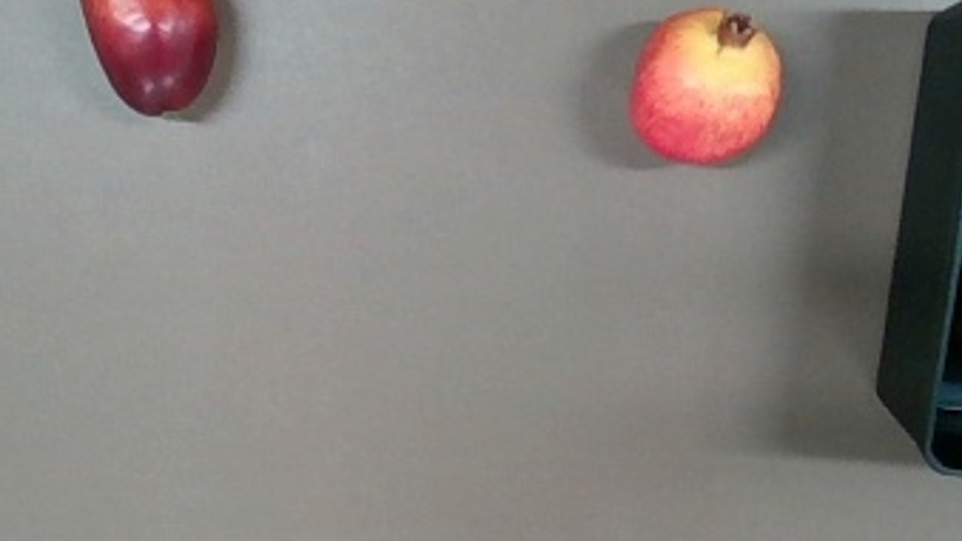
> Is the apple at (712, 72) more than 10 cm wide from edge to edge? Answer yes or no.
no
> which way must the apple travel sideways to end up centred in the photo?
left
